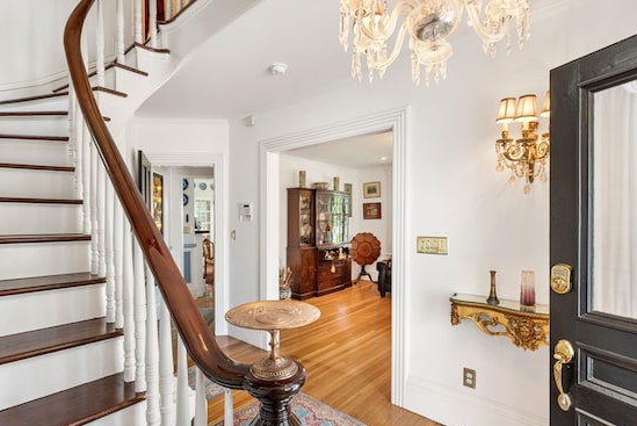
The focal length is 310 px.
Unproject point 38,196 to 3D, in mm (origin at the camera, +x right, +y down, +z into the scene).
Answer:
(-1687, -99, 1749)

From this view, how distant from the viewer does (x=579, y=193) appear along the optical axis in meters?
1.10

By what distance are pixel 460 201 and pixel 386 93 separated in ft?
3.19

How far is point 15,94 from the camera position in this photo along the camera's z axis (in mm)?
2553

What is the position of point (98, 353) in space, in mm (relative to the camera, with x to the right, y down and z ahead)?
(-912, 577, 1226)

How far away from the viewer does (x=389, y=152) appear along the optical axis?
514 cm

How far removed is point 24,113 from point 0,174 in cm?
66

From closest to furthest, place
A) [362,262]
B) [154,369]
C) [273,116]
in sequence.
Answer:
1. [154,369]
2. [273,116]
3. [362,262]

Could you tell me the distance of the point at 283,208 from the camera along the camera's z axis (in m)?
5.44

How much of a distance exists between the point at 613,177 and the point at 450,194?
979mm

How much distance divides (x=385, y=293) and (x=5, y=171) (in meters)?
5.11

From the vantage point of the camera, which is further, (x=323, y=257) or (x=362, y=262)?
(x=362, y=262)

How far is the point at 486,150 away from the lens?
1941mm

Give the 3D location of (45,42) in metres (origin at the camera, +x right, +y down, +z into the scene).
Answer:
(-2.56, -1.60, 2.70)

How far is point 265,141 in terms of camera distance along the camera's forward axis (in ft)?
10.6

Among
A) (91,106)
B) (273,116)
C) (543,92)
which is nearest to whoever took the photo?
(91,106)

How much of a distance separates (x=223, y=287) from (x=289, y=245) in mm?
1892

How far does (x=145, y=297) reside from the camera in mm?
1097

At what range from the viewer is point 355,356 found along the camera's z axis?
307cm

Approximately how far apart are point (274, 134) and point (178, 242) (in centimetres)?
276

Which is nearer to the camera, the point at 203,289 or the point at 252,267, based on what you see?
the point at 252,267

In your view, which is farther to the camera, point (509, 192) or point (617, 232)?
point (509, 192)

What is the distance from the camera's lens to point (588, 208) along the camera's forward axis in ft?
3.60
